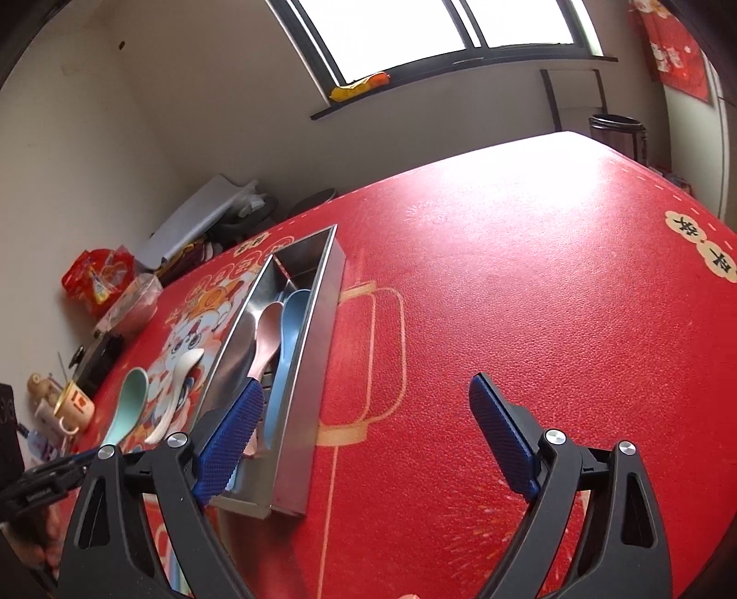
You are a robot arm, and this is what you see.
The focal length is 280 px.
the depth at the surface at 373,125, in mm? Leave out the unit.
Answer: 1002
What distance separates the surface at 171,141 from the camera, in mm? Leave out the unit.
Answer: 1021
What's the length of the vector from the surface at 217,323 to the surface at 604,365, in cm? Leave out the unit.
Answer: 41.7
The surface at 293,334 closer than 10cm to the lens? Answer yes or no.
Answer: no
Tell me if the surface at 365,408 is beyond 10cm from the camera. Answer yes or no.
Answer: yes
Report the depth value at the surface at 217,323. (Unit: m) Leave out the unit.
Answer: 0.358
